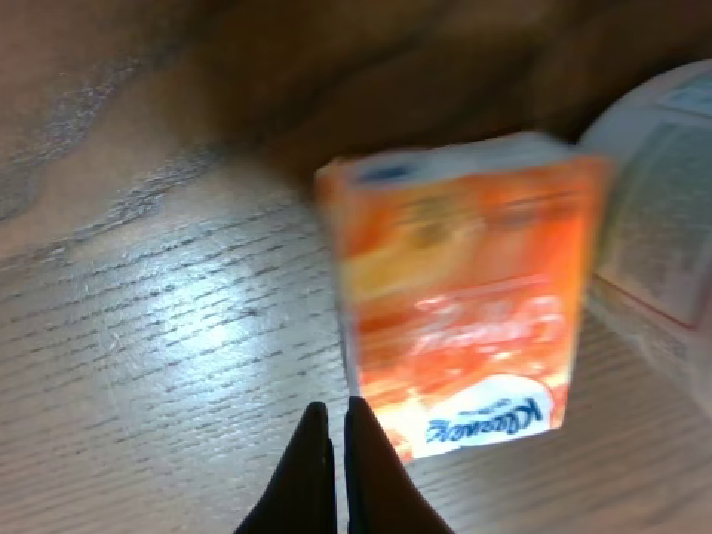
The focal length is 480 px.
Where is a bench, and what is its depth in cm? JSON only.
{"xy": [79, 297], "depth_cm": 12.2}
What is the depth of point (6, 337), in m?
0.124
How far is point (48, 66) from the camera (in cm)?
9.7
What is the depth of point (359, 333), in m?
0.096
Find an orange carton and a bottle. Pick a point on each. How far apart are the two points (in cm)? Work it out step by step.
Orange carton: at (465, 297), depth: about 9.3 cm
Bottle: at (702, 208), depth: about 7.7 cm
Difference in the image plane: about 3.8 cm
Depth difference = 9.3 - 7.7 = 1.6 cm
Total distance = sqrt(difference in the image plane^2 + depth difference^2) = sqrt(3.8^2 + 1.6^2) = 4.1 cm
